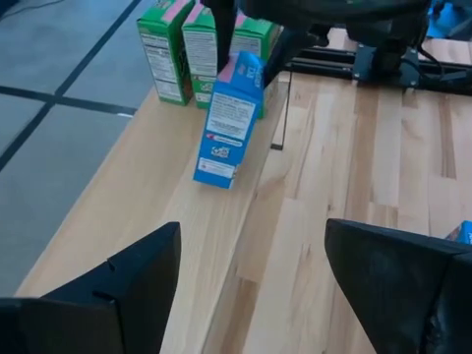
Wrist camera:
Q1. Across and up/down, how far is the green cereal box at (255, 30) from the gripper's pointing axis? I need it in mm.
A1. 23 mm right / 89 mm up

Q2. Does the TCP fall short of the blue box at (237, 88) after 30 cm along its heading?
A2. nope

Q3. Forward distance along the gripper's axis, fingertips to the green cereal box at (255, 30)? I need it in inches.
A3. 10.6 in

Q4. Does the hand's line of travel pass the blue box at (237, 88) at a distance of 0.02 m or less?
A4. nope

